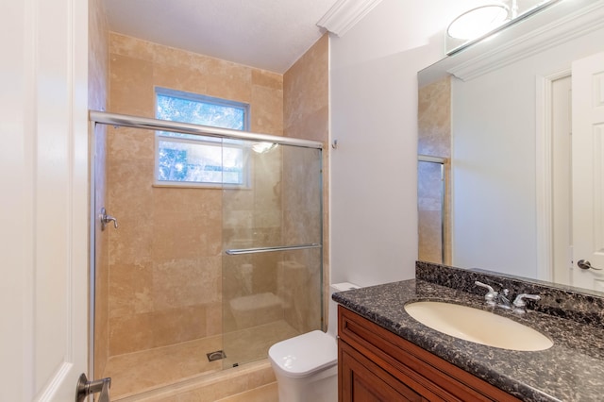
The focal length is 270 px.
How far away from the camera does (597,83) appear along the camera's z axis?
33.4 inches

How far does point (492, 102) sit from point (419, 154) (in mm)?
377

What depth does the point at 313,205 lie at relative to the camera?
2.27 meters

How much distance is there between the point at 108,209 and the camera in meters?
2.15

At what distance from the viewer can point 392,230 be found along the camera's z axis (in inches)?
62.1

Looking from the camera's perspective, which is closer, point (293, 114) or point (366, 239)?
point (366, 239)

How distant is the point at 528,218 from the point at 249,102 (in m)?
2.50

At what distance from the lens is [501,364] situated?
617 millimetres

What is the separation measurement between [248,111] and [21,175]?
260 centimetres

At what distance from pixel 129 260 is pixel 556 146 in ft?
9.15

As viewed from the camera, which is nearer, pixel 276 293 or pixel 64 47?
pixel 64 47

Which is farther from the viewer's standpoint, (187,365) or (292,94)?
(292,94)

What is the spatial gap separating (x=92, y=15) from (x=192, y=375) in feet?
7.96

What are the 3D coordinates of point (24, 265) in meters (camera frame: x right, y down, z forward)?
(-0.40, 0.09, 0.38)

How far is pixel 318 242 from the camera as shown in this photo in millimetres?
2246

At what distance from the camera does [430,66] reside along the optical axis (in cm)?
134

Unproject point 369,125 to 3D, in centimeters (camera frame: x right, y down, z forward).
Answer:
(44, -50, 175)

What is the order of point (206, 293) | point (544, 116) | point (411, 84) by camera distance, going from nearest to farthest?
point (544, 116) < point (411, 84) < point (206, 293)

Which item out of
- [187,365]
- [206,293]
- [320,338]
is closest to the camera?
[320,338]

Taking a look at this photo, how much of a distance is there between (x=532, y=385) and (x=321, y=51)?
2379mm

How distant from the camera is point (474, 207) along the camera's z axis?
3.93 ft

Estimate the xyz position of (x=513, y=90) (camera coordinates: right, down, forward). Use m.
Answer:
(0.84, -0.44, 1.06)

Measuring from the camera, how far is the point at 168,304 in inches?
94.0
